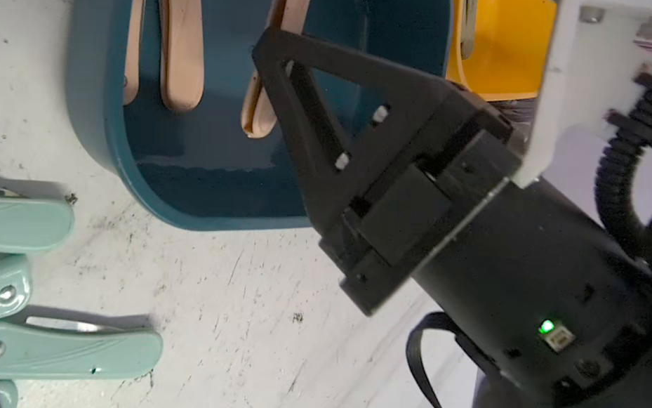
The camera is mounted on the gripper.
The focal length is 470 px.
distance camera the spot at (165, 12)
20.8 cm

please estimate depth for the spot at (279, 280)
33.8 cm

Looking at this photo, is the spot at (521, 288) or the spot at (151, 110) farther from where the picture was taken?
the spot at (151, 110)

